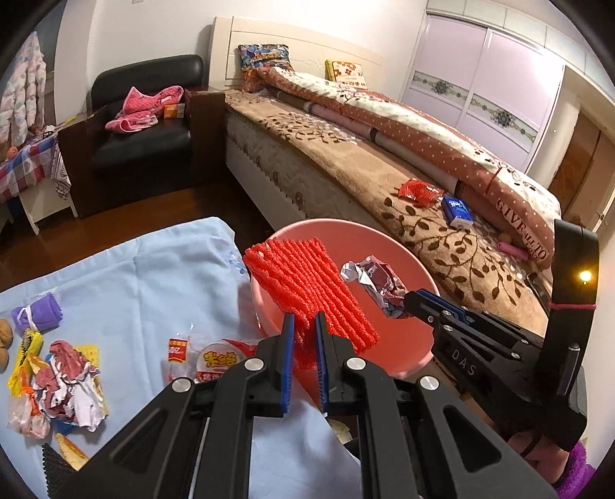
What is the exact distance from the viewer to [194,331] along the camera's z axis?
0.21 m

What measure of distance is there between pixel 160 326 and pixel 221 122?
1.17m

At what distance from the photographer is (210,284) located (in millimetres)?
250

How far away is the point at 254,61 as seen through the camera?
1.17 meters

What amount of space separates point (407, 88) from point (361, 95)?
238.3 centimetres

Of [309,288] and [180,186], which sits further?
[180,186]

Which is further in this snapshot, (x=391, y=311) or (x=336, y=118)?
(x=336, y=118)

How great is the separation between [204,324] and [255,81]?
1552mm

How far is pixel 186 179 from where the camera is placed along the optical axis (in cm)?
113.5

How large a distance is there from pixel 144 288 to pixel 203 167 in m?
1.13

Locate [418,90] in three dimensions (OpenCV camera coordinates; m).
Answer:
(1.384, -2.107, 2.115)

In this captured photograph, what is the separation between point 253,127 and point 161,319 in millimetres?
878

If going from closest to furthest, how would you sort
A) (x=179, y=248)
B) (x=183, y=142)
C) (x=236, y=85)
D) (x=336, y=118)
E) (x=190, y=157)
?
(x=179, y=248)
(x=336, y=118)
(x=183, y=142)
(x=190, y=157)
(x=236, y=85)

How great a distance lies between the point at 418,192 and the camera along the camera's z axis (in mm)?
453

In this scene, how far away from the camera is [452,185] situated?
52.0 cm

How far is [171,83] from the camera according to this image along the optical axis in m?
1.02

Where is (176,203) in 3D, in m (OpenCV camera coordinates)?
(-0.683, -0.303, 1.092)

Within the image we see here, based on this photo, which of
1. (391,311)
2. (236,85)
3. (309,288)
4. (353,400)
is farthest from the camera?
(236,85)

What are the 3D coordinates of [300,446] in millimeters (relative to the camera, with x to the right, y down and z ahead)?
(-4, 154, 152)

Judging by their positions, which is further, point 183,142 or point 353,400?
point 183,142

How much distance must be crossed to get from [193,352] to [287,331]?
120 mm

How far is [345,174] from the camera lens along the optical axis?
527 mm

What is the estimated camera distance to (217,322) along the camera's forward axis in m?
0.22
